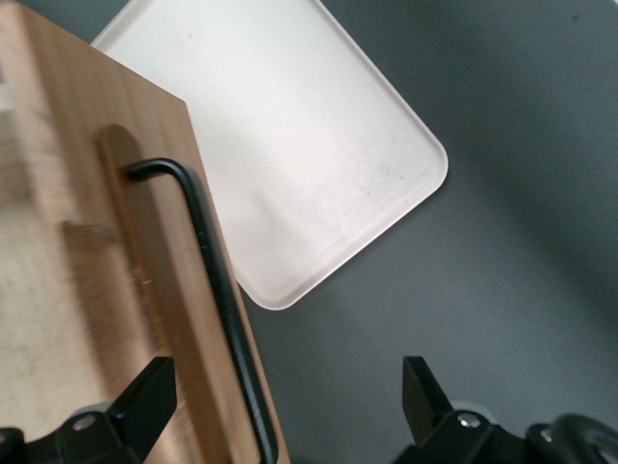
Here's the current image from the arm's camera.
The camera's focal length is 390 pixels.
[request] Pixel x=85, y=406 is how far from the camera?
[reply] 27 cm.
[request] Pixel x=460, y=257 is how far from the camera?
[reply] 42 cm.
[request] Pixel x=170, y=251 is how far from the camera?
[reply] 20 cm.
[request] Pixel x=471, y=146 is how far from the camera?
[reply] 40 cm.
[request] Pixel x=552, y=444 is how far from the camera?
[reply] 9 cm.
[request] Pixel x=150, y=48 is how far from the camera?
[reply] 45 cm.
